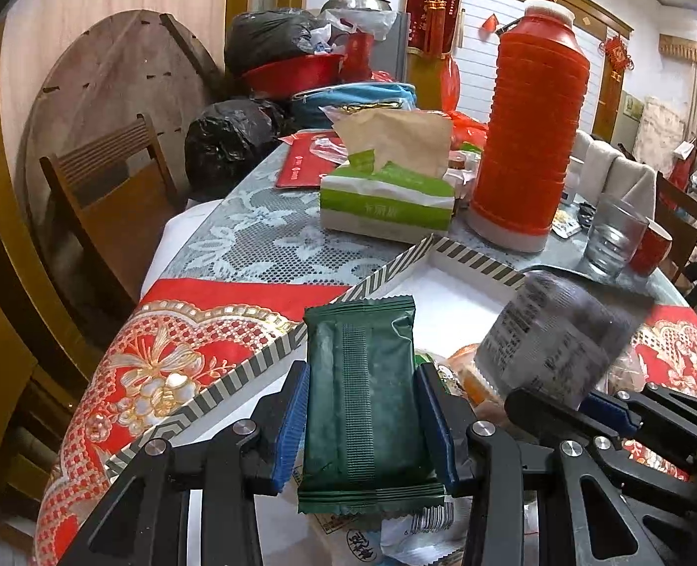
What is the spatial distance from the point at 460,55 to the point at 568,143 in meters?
2.697

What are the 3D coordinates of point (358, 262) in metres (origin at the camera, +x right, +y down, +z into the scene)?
(0.011, -0.022, 0.331)

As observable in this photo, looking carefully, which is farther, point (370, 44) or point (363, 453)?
point (370, 44)

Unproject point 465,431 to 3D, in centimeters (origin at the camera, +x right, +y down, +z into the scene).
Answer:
(3.3, 4.1, 7.4)

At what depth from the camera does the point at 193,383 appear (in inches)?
7.72

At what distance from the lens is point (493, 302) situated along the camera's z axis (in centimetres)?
26.8

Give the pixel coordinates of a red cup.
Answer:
(656, 248)

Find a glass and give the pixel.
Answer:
[614,238]

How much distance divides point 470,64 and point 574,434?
3.062 metres

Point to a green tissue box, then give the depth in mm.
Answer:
[386, 203], 326 mm

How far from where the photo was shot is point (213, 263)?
0.322m

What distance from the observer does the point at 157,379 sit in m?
0.195

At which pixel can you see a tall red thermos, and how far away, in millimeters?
(530,124), 276 millimeters

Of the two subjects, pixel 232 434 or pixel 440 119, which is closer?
pixel 232 434

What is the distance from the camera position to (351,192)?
332 mm

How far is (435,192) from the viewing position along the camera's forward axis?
12.56 inches

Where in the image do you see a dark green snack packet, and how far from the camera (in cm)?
(366, 411), 10.7 cm

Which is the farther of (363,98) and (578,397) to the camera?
(363,98)

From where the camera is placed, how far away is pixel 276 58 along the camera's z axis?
96.1 centimetres

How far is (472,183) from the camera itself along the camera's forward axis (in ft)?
1.293

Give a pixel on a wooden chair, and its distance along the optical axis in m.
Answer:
[126,219], 0.564 m

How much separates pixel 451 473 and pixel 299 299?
0.745 feet

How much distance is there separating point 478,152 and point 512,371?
1.419ft
